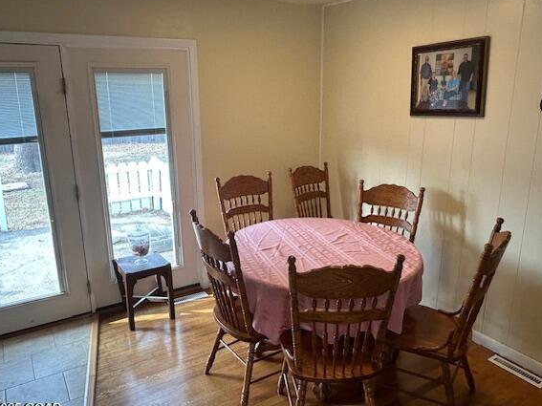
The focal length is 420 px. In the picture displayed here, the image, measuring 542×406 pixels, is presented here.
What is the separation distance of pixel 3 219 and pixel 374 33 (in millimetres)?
2912

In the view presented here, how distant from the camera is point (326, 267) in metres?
1.64

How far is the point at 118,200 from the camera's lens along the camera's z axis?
3162 mm

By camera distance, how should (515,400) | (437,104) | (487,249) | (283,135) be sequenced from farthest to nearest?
(283,135) → (437,104) → (515,400) → (487,249)

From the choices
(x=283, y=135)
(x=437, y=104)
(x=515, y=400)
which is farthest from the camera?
(x=283, y=135)

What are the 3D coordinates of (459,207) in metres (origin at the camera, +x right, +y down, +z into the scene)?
(1.26, 0.03, 2.79)

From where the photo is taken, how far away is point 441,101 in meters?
2.77

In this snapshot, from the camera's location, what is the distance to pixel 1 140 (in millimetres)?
2689

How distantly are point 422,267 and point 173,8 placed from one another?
2452 mm

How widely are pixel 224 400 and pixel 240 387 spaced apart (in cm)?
14

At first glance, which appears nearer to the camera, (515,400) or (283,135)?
(515,400)

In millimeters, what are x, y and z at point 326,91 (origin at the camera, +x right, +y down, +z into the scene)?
(501, -1009, 3790)

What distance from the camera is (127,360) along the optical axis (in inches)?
105

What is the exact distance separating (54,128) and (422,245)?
2.69 m

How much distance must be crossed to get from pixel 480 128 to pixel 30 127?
284 centimetres

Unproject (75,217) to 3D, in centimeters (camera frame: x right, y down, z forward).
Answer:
(-137, 10, 302)

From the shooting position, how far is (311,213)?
12.1 ft

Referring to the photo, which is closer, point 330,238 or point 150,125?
point 330,238

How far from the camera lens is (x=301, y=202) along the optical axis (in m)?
3.57

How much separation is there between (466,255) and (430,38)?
4.84 feet

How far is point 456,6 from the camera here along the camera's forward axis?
8.54ft

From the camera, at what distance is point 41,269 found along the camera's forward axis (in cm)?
300

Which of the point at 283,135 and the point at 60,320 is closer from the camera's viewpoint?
the point at 60,320
